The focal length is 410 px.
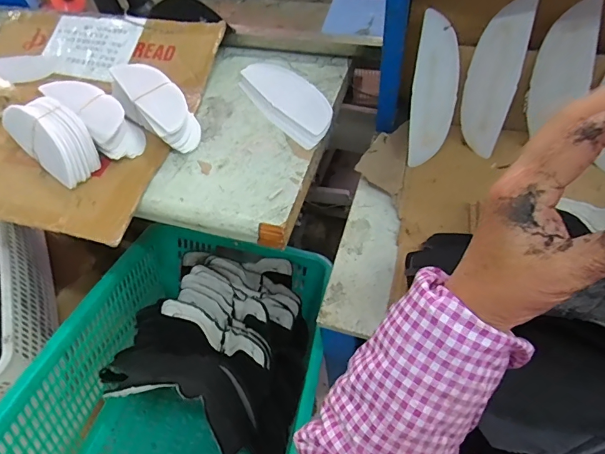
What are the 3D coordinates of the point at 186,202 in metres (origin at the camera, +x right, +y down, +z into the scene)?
(-0.177, -0.038, 0.623)

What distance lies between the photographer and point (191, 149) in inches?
26.73

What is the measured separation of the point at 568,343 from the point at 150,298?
0.776 meters

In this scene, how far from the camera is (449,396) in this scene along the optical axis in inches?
9.76

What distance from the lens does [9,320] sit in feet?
2.455

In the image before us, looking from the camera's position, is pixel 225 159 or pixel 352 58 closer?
pixel 225 159

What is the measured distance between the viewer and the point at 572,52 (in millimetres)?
583

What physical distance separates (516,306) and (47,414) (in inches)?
27.20

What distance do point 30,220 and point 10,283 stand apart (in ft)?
0.891

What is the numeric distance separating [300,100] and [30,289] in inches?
27.72

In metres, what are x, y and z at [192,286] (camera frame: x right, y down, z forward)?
(-0.218, 0.119, 0.804)

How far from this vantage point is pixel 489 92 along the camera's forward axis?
25.93 inches

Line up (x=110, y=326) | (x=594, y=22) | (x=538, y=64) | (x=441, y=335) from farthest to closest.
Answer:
(x=110, y=326) > (x=538, y=64) > (x=594, y=22) > (x=441, y=335)

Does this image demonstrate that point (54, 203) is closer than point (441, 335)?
No

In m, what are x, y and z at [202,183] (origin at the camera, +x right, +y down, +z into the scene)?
(-0.157, -0.068, 0.642)

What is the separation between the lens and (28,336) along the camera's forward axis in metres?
0.795

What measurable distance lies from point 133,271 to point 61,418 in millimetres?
281

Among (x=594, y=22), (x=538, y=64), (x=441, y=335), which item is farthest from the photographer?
(x=538, y=64)

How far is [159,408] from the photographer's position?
78.6cm

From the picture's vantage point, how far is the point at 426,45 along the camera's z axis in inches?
24.91

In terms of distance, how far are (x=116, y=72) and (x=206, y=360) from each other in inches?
22.11

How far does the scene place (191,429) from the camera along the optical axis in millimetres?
761

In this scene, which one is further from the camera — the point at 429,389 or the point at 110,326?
the point at 110,326
